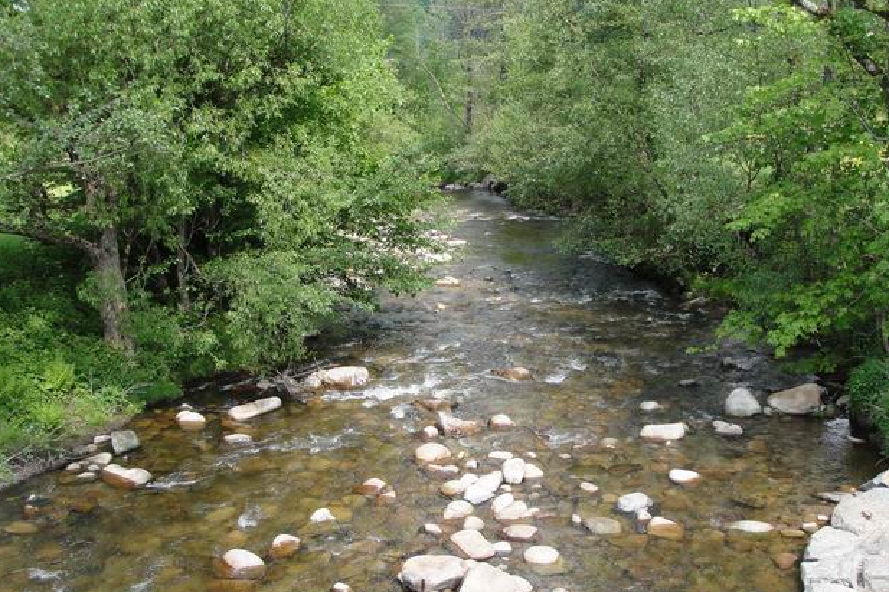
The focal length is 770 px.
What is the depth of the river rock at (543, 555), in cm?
879.7
